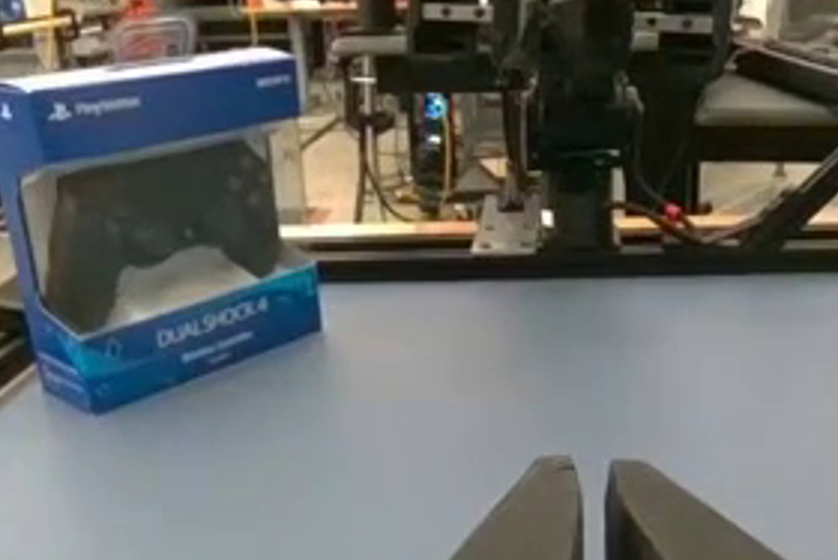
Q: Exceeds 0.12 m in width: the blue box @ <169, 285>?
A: yes
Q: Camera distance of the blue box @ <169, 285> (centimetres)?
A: Depth: 63.6 cm.
